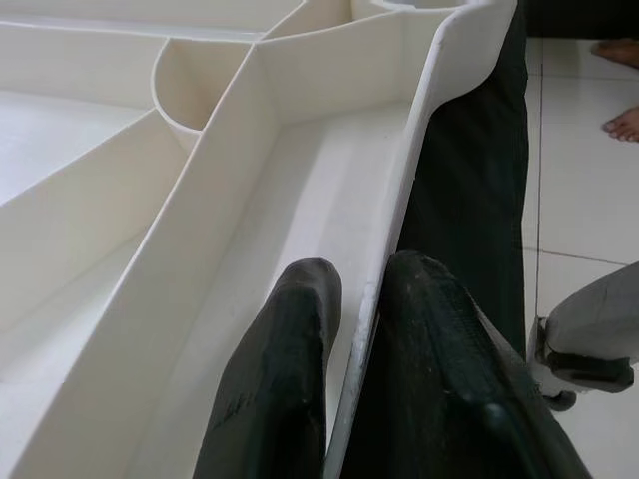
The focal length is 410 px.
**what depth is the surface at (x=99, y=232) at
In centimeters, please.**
14.6 cm

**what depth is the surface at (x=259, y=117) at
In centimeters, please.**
15.6 cm

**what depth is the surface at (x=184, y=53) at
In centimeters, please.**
15.6 cm

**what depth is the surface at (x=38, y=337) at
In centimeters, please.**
13.7 cm

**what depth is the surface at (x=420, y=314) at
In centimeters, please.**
7.0 cm

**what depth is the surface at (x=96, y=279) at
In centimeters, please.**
14.6 cm

